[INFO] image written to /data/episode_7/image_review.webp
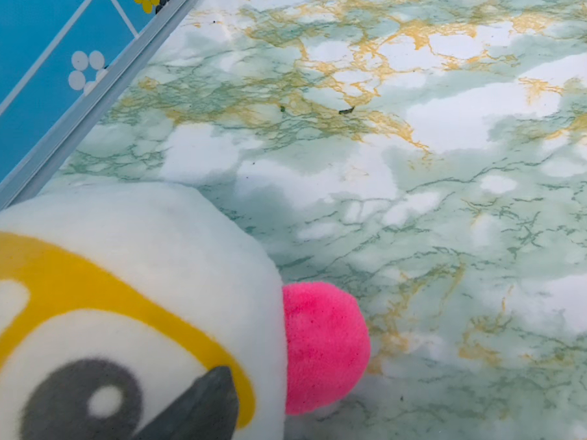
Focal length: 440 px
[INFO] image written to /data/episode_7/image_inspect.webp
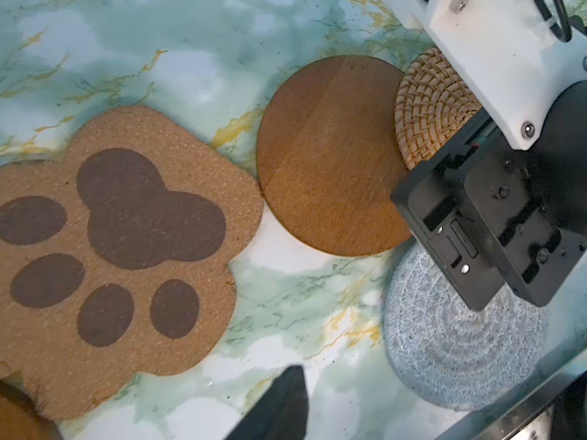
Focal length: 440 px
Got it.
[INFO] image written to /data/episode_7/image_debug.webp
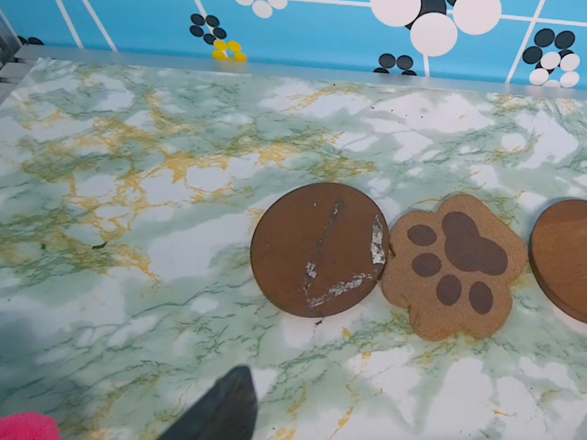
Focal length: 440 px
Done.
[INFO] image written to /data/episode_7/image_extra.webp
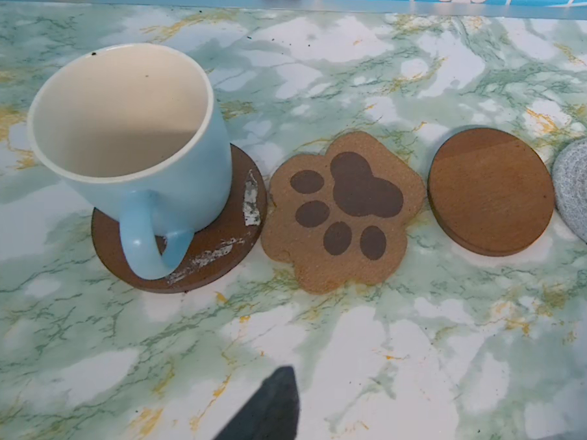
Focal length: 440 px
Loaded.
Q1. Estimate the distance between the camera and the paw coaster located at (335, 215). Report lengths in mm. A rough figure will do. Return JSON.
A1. {"answer_mm": 355}

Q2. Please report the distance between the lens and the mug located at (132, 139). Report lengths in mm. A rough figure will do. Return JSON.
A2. {"answer_mm": 328}

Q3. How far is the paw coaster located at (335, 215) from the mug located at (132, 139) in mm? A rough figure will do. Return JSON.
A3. {"answer_mm": 144}

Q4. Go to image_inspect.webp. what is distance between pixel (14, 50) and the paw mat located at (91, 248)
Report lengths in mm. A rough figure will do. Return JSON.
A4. {"answer_mm": 94}

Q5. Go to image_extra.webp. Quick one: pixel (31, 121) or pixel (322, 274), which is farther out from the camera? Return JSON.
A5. {"answer": "pixel (322, 274)"}

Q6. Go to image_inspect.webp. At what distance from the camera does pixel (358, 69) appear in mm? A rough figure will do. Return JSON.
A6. {"answer_mm": 252}

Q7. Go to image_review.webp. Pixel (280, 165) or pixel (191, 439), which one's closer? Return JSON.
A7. {"answer": "pixel (191, 439)"}

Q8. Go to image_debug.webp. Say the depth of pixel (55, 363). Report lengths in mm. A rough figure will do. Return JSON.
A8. {"answer_mm": 391}

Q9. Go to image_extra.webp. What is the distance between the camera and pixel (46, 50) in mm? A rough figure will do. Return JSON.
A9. {"answer_mm": 450}

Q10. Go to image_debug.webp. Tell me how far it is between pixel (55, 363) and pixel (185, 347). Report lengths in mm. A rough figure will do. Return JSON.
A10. {"answer_mm": 83}

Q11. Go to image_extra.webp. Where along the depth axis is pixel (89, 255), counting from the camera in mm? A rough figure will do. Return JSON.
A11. {"answer_mm": 375}

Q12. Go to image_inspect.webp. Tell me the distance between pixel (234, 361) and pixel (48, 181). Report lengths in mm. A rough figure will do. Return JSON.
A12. {"answer_mm": 116}

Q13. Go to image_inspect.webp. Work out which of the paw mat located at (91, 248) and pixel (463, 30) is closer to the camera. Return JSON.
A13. {"answer": "pixel (463, 30)"}

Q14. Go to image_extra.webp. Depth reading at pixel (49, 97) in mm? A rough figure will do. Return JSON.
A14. {"answer_mm": 279}

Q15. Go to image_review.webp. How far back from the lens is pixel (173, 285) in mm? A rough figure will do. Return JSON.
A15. {"answer_mm": 139}

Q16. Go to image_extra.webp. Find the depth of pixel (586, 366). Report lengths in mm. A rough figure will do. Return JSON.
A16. {"answer_mm": 293}

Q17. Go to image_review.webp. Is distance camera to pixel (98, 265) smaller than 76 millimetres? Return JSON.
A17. {"answer": false}

